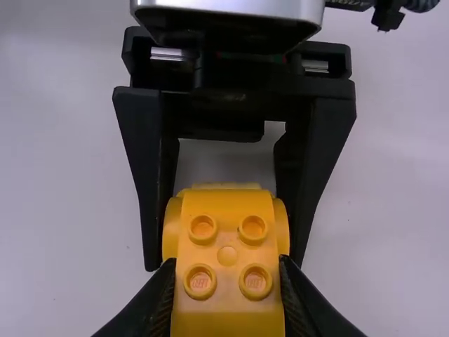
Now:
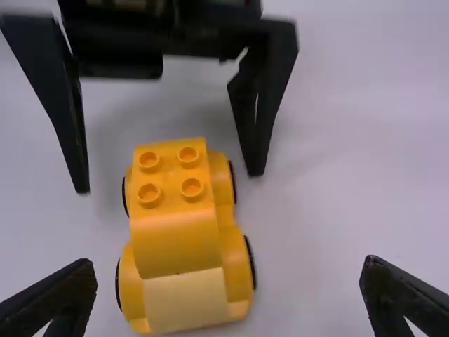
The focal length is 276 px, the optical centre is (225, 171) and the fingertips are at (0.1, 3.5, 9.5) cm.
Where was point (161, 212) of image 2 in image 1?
[214, 307]
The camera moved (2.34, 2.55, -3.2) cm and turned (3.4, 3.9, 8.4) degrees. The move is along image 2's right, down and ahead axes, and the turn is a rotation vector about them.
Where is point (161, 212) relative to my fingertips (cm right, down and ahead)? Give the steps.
In image 1: (214, 307)
Lens distortion: small
Corrected for the turn = (214, 307) rotated by (-3.4, -3.9, -8.4) degrees = (216, 330)
Disparity in y = 330 - 212 = 118 px
Pixels from centre = 330 - 171 = 159 px
Depth = (focal length * move down - pixels from centre * move ahead) / disparity = (276 * 2.55 - 159 * (-3.2)) / 118 = (703.8 - (-508.8)) / 118 = 1212.6 / 118 = 10.3 cm
Right of the camera = (x - centre x) * depth / focal length = (161 - 225) * 10.3 / 276 = -2.4 cm
Down from the camera = (y - centre y) * depth / focal length = (212 - 171) * 10.3 / 276 = 1.5 cm
From the fingertips = (right, down, depth) - fingertips = (-2.4, 1.5, 10.3) - (0.1, 3.5, 9.5) = (-2.5, -2.0, 0.8) cm
Between the fingers? no
